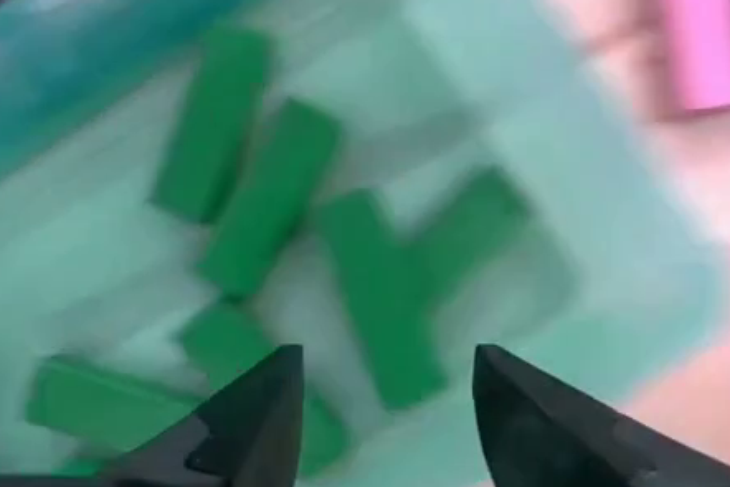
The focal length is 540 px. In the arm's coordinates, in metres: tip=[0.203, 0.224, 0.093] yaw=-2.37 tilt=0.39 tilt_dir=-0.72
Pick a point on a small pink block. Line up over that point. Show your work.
Small pink block: pixel (702, 0)
Where the gripper would land: (382, 342)
Gap right in the picture ≈ 0.118 m
Gap up in the picture ≈ 0.125 m
Picture right, in the arm's axes = (cos(yaw), sin(yaw)) = (cos(-2.37), sin(-2.37)) = (-0.717, -0.697)
Picture up, in the arm's axes = (-sin(yaw), cos(yaw)) = (0.697, -0.717)
Move = gap right · picture right + gap up · picture up = 0.118 · (-0.717, -0.697) + 0.125 · (0.697, -0.717) = (0.003, -0.172) m
Target = tip + move = (0.203, 0.224) + (0.003, -0.172) = (0.206, 0.052) m
Distance to move = √(0.003² + (-0.172)²) = 0.172 m
Lined up before the move (within 0.02 m)? 0.172 ≥ 0.02, so no
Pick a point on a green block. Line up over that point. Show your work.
Green block: pixel (263, 215)
Where the gripper would land: (382, 342)
Gap right in the picture ≈ -0.043 m
Gap up in the picture ≈ 0.045 m
Picture right, in the arm's axes = (cos(yaw), sin(yaw)) = (cos(-2.37), sin(-2.37)) = (-0.717, -0.697)
Picture up, in the arm's axes = (-sin(yaw), cos(yaw)) = (0.697, -0.717)
Move = gap right · picture right + gap up · picture up = -0.043 · (-0.717, -0.697) + 0.045 · (0.697, -0.717) = (0.062, -0.002) m
Target = tip + move = (0.203, 0.224) + (0.062, -0.002) = (0.265, 0.222) m
Distance to move = √(0.062² + (-0.002)²) = 0.062 m
Lined up before the move (within 0.02 m)? 0.062 ≥ 0.02, so no
